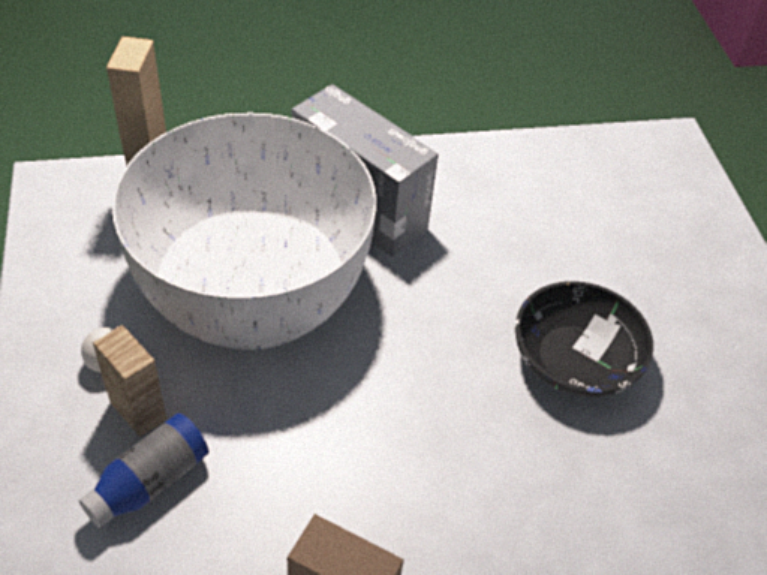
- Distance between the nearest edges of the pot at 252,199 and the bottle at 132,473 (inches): 3.2
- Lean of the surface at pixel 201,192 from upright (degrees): 22
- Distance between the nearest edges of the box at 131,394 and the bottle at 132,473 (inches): 0.7
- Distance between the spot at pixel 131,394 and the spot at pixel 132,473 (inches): 2.7
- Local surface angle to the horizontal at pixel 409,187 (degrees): 90
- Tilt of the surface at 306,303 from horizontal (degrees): 86
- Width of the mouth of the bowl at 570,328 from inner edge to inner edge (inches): 5.0
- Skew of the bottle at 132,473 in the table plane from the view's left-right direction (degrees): 47
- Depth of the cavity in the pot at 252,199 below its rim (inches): 4.5
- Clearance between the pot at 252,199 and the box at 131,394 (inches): 1.8
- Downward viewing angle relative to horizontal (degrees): 50
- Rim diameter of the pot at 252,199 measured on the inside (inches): 9.7
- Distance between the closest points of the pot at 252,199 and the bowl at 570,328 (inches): 6.3
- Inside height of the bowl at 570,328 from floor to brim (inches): 1.4
